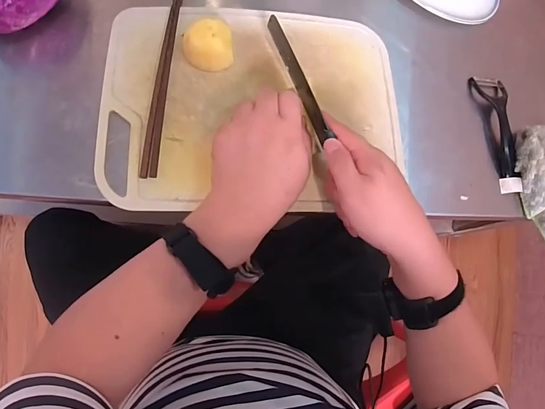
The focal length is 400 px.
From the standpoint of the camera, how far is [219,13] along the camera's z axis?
42.2 centimetres

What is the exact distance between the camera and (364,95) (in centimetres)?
44.9

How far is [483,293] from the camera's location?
126.2 centimetres

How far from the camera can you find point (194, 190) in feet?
1.279

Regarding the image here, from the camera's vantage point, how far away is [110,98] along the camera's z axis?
391 millimetres

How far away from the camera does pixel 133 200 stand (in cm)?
37.7

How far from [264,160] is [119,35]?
231 millimetres

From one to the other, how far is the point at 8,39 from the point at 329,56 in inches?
15.99

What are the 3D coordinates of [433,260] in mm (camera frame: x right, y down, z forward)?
(141, 50, 330)

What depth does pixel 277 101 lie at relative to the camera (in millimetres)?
379

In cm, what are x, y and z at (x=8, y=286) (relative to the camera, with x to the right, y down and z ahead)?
(-79.1, 26.2, 100.3)

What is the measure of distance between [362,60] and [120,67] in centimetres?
28.4

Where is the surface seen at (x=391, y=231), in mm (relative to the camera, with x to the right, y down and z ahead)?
(100, 23, 327)

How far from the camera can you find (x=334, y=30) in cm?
45.8

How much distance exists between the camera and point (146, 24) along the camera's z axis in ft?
1.342

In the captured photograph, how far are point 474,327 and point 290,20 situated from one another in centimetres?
40.2
